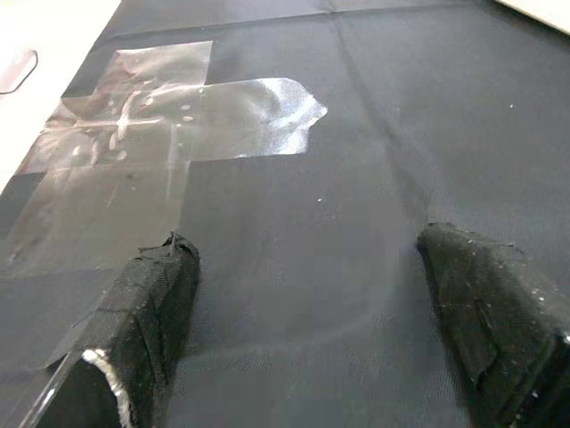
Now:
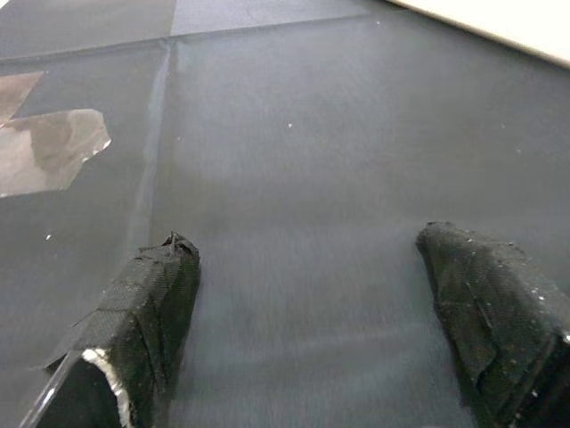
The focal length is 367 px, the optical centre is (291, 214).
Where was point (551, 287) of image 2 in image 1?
on the gripper
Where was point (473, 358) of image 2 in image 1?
on the gripper
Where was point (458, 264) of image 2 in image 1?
on the gripper
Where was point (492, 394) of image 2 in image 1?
on the gripper
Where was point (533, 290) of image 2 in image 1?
on the gripper
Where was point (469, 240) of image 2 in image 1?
on the gripper
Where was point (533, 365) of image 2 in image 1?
on the gripper
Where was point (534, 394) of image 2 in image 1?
on the gripper
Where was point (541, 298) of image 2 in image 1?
on the gripper
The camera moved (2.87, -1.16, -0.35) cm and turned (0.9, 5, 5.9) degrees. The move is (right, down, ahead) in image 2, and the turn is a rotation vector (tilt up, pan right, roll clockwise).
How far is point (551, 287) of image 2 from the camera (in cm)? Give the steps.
Same point in image 1: it moves with the camera, so can't triangulate
Depth by eye ≈ 6.4 cm
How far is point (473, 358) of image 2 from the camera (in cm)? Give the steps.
Same point in image 1: it moves with the camera, so can't triangulate
Depth by eye ≈ 7.5 cm
